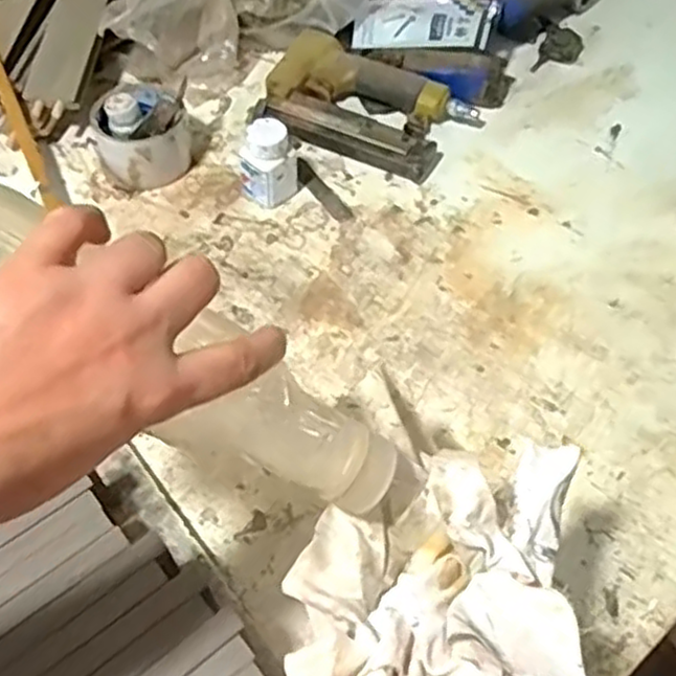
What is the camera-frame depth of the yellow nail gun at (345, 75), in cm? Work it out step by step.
Edges: (292, 42), (483, 125)
Actual span parallel to the image plane ≈ 20.1 cm
Span in the image = √((483 - 292)² + (125 - 42)²) = 208 px
Focal length ≈ 750 px
Depth = focal length · actual span / span in the image = 750 · 20.1 / 208 = 72.5 cm
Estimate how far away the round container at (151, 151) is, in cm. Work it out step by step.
Edges: (140, 83), (140, 191)
Actual span parallel to the image plane ≈ 9.8 cm
Span in the image = 191 - 83 = 108 px
Depth = focal length · actual span / span in the image = 750 · 9.8 / 108 = 68.1 cm
